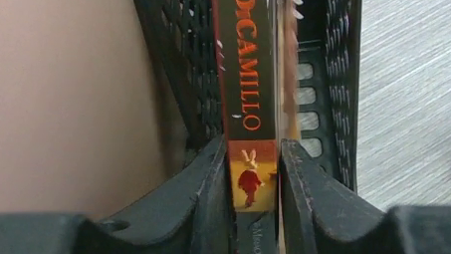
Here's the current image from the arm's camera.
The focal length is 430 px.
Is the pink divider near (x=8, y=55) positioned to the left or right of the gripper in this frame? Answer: Left.
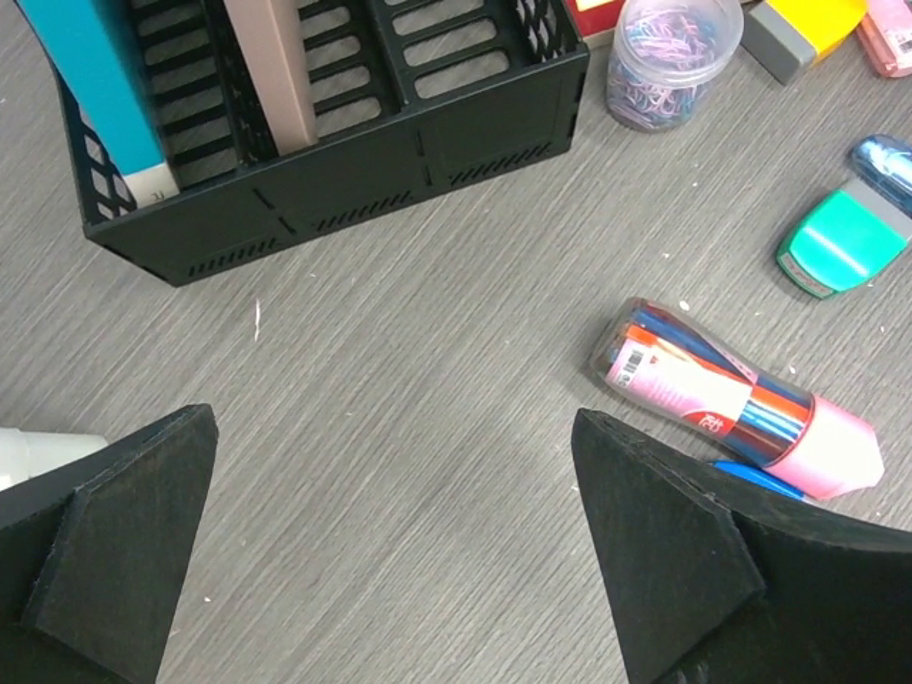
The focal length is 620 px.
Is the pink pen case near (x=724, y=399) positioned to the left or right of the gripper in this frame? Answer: Right.
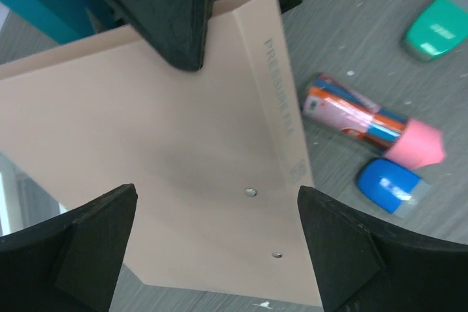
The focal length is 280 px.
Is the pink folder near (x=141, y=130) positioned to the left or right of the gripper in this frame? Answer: Left.
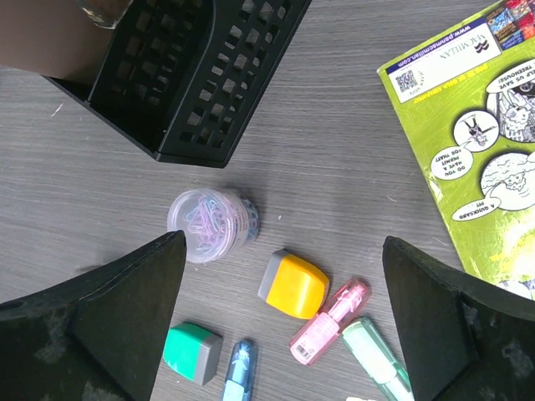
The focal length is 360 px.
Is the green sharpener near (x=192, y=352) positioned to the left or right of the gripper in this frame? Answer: Left.
